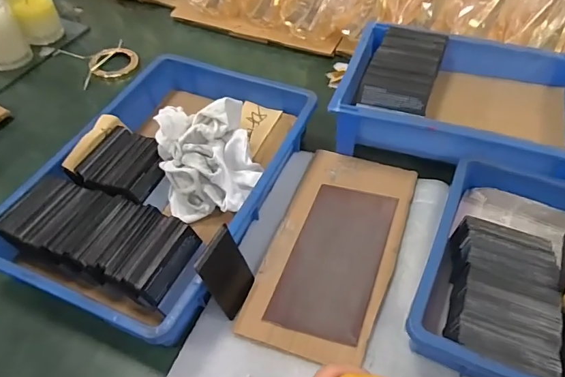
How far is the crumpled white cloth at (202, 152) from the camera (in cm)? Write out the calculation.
Edge pixels: (166, 106), (195, 222)
Actual span ≈ 14.0 cm
Apparent span = √((195 - 166)² + (222 - 106)²) = 120 px
Focal length ≈ 410 px
Depth = focal length · actual span / apparent span = 410 · 14.0 / 120 = 47.8 cm
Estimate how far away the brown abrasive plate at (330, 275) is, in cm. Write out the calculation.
Edge pixels: (352, 189), (311, 335)
Actual span ≈ 17.2 cm
Apparent span = √((352 - 311)² + (335 - 189)²) = 152 px
Depth = focal length · actual span / apparent span = 410 · 17.2 / 152 = 46.4 cm
